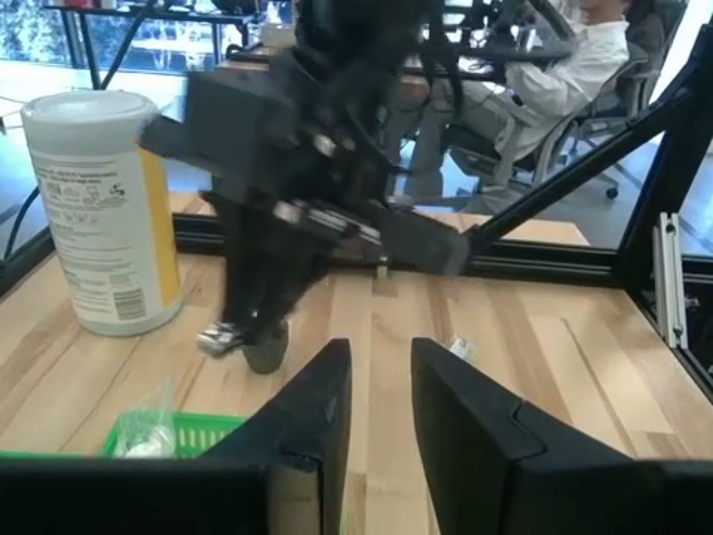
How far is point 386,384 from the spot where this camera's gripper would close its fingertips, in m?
0.348

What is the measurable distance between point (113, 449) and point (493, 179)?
7.066ft

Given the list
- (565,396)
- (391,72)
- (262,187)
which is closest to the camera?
(262,187)

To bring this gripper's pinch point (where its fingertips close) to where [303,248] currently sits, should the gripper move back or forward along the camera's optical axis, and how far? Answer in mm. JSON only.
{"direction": "forward", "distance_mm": 125}

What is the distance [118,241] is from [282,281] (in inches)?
9.83

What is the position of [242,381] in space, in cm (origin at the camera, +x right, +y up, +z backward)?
(-10.4, -10.4, -43.4)

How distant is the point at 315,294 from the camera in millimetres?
558

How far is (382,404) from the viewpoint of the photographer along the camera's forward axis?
0.424m

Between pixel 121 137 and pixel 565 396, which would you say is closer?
pixel 121 137

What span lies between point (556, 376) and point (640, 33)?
295.3 centimetres

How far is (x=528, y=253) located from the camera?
637 millimetres

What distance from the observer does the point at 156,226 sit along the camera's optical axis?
443mm

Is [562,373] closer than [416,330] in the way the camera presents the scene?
Yes

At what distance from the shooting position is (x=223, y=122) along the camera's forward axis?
0.186m

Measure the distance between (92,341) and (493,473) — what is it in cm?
48.8

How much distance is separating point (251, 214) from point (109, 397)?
0.914 ft

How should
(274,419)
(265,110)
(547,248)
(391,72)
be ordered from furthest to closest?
(547,248)
(391,72)
(265,110)
(274,419)

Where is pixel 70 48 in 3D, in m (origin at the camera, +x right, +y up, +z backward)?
(-2.502, 1.916, -4.115)

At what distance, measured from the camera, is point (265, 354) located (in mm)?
426

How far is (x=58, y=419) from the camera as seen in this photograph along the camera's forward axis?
0.381m

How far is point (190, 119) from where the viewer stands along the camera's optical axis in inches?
7.46

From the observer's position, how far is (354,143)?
0.234m

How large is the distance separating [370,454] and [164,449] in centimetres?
16.2

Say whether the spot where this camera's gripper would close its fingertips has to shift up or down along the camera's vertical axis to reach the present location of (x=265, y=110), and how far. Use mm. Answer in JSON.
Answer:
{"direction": "up", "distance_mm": 79}

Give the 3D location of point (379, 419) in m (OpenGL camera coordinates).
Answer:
(0.019, -0.130, -0.409)

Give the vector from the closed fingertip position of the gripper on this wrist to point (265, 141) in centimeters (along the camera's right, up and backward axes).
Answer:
(-4.2, 6.9, -7.6)

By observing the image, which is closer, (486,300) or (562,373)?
(562,373)
